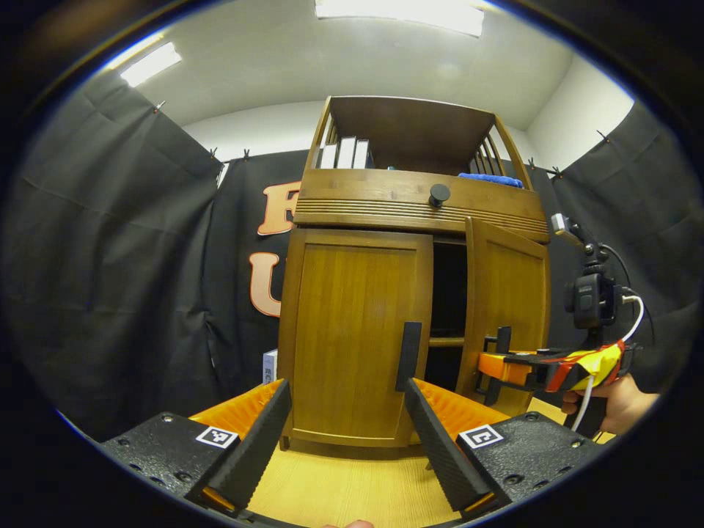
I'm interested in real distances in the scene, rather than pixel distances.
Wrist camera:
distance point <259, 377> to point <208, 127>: 284.1 cm
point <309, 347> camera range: 40.4 cm
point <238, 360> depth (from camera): 97.1 cm
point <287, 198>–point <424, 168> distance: 66.7 cm
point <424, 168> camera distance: 94.6 cm
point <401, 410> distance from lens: 37.4 cm
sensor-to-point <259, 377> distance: 95.3 cm
